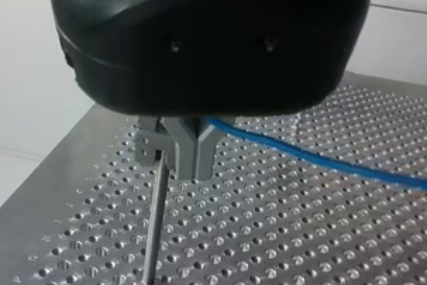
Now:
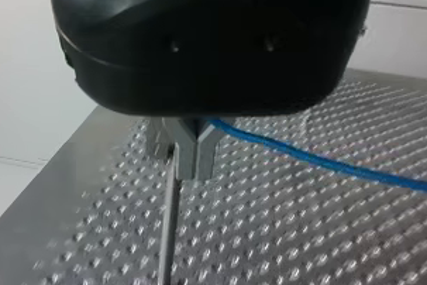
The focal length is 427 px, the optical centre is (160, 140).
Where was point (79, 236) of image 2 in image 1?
[71, 231]
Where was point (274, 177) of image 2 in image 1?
[261, 178]
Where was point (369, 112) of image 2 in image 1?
[358, 116]
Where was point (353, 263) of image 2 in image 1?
[328, 264]
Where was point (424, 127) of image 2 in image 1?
[411, 133]
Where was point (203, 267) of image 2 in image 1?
[187, 263]
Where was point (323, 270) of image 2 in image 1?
[299, 270]
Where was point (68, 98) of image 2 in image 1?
[68, 90]
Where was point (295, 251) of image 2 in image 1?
[273, 252]
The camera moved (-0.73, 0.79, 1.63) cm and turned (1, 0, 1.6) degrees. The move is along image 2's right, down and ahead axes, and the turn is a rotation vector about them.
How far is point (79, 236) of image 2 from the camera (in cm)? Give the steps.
Match in image 1: (71, 231)
Lens distortion: small
Corrected for the turn = (71, 231) rotated by (-1, 0, -1.6) degrees = (73, 241)
Shift in x = 73 − 79 = -6 px, too small to triangulate
Depth ≈ 31.0 cm
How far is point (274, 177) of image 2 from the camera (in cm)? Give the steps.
Match in image 1: (261, 178)
Lens distortion: small
Corrected for the turn = (261, 178) rotated by (-1, 0, -1.6) degrees = (262, 183)
Shift in x = 262 − 274 = -12 px
Pixels from centre = 262 − 160 = 102 px
Depth = (focal length × move right − pixels from centre × move ahead) / shift = (427 × (-0.73) − 102 × 1.63) / (-12) = (-311.71 − 166.26) / (-12) = -477.97 / (-12) = 39.8 cm
